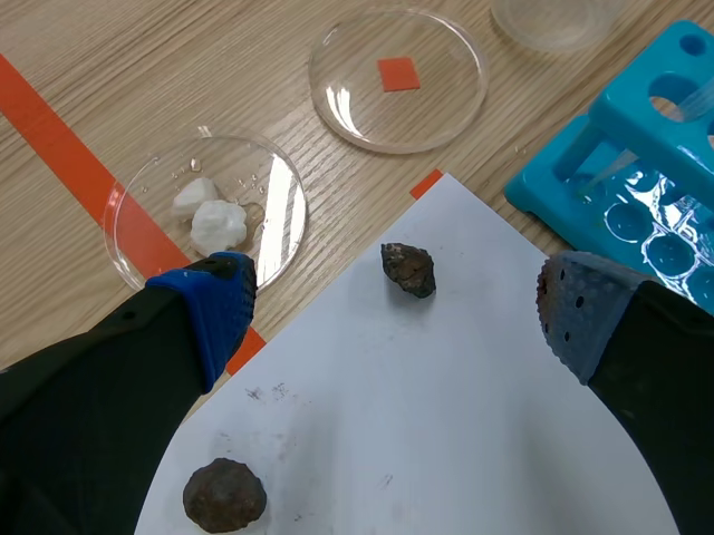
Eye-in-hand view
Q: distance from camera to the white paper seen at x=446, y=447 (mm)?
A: 175
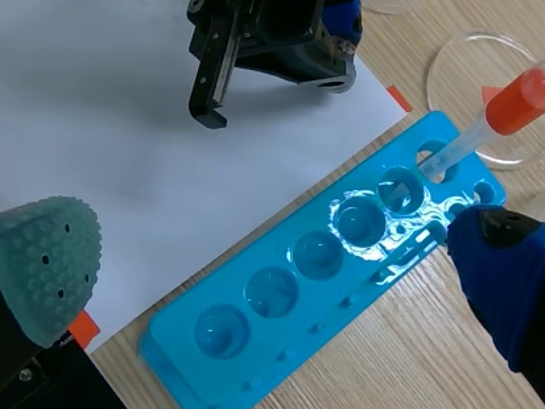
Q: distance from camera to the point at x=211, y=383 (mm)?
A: 209
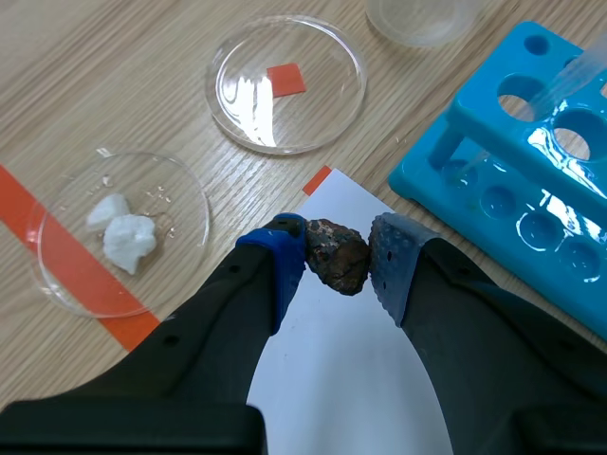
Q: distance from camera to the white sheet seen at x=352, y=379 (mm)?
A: 169
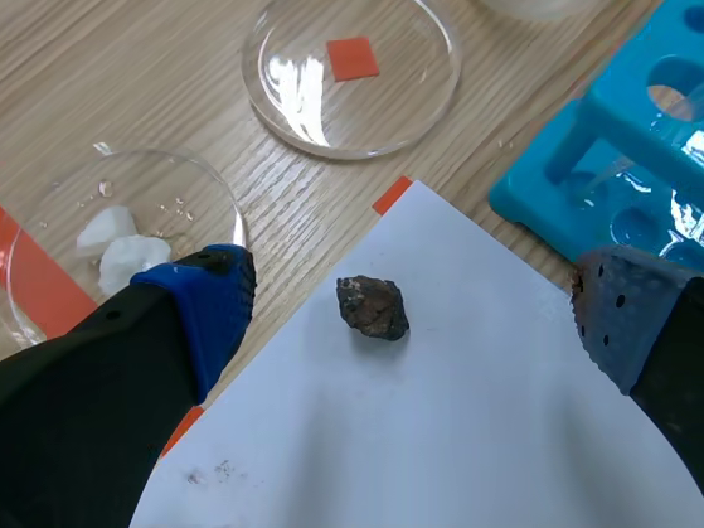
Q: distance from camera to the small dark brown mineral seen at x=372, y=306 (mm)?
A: 161
